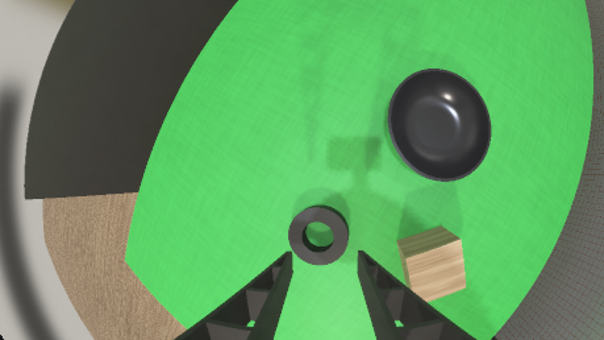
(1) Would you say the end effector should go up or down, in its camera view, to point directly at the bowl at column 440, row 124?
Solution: Head up to aim at the bowl.
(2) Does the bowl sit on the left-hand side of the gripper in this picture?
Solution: no
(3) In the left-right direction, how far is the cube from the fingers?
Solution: About 93 millimeters right, I think.
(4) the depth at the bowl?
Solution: It's 209 millimeters away.
